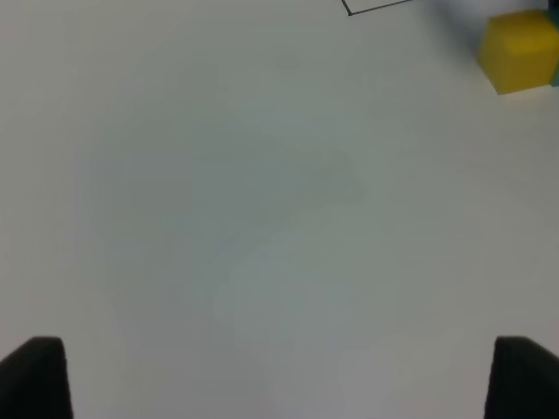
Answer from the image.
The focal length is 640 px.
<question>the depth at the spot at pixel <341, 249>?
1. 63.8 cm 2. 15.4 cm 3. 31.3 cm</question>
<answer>3</answer>
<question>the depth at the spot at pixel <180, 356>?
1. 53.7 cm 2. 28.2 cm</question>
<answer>2</answer>
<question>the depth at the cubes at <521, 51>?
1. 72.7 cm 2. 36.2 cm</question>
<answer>2</answer>
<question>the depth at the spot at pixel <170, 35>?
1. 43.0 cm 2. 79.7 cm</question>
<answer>1</answer>
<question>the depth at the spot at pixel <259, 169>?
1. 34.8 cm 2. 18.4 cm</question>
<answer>1</answer>
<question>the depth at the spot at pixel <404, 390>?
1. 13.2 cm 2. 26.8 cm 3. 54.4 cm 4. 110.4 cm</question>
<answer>2</answer>
